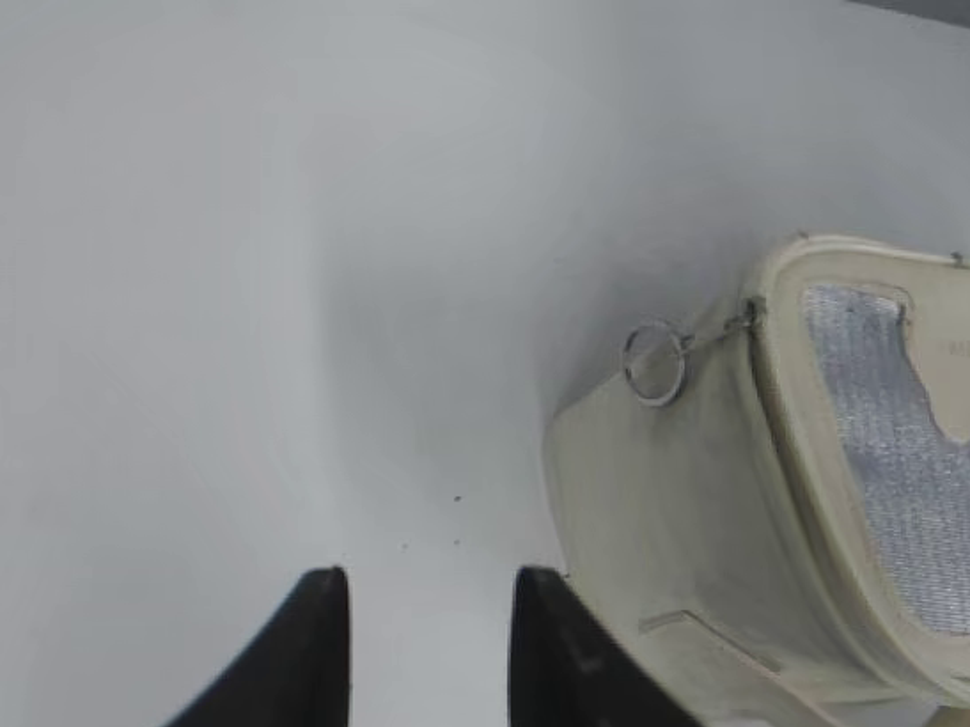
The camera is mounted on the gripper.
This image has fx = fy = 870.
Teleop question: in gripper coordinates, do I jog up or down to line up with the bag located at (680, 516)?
down
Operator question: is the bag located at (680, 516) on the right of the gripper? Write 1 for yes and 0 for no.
1
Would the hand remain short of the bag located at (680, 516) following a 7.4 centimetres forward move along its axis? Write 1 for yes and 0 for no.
1
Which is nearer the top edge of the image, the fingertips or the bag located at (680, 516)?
the bag located at (680, 516)
